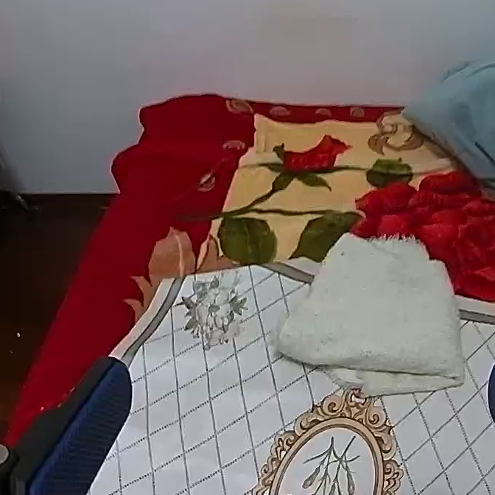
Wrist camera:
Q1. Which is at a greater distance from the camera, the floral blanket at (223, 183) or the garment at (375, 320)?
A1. the floral blanket

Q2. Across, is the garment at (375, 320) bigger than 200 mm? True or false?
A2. true

